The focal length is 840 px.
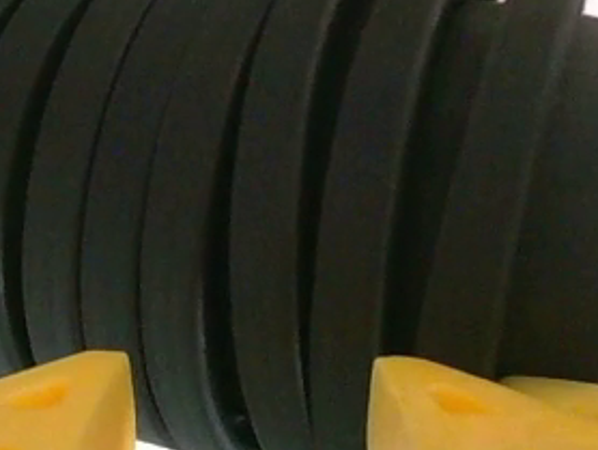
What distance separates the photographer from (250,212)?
0.108 metres

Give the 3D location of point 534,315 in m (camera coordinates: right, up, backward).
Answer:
(0.028, -0.010, -0.103)

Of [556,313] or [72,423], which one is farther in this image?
[556,313]

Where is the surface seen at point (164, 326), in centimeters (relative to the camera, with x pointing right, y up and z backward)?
(-1.8, -1.3, -11.4)

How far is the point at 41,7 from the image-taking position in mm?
127

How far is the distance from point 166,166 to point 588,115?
5.4 centimetres

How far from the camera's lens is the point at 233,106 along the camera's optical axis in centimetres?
11.2

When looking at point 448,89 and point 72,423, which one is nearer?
point 72,423

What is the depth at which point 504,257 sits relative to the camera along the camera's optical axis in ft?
0.325

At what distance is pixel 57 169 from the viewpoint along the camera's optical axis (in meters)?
0.119

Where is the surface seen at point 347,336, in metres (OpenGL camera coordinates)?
(0.006, -0.013, -0.106)

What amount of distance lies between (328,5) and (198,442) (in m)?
0.065

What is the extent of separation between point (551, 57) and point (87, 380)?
0.066 meters

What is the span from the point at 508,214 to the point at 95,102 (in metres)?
0.059

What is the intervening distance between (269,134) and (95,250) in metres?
0.030

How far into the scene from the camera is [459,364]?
101mm

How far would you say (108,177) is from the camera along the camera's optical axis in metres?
0.116

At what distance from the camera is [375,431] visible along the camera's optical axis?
0.098m

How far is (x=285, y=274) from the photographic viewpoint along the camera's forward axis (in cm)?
10.7

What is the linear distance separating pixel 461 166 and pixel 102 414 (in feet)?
0.163
